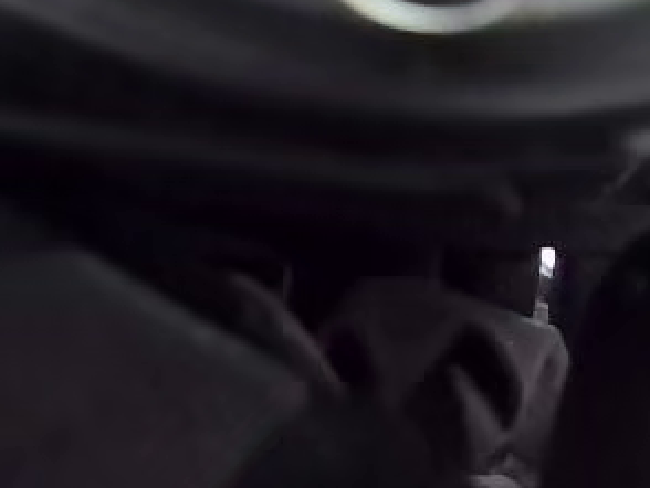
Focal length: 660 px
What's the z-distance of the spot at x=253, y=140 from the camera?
It's roughly 6.4 centimetres from the lens.
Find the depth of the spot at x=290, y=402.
Roughly 6.1 centimetres from the viewpoint.
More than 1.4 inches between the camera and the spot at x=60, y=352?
Yes
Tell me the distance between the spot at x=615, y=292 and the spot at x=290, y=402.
They're about 3.6 centimetres apart.
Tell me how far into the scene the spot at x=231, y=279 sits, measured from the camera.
It's 6.7 centimetres away.
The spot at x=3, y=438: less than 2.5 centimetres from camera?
No
